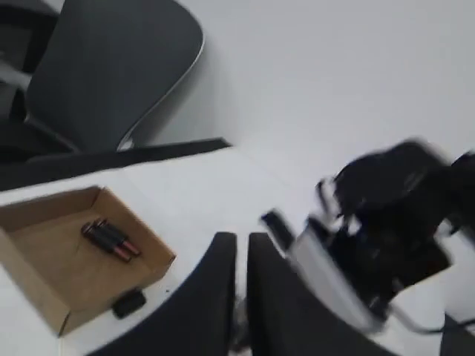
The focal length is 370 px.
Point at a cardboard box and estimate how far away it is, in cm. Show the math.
Pixel: (68, 277)
Edges: (15, 281), (132, 212)
Apparent size = √((132 - 15)² + (281 - 212)²) = 136 px
Real size ≈ 15.5 cm
Distance from the camera = focal length · real size / apparent size = 370 · 15.5 / 136 = 42.2 cm
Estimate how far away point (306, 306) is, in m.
0.076
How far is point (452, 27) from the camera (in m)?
0.677
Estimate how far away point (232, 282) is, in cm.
9.6
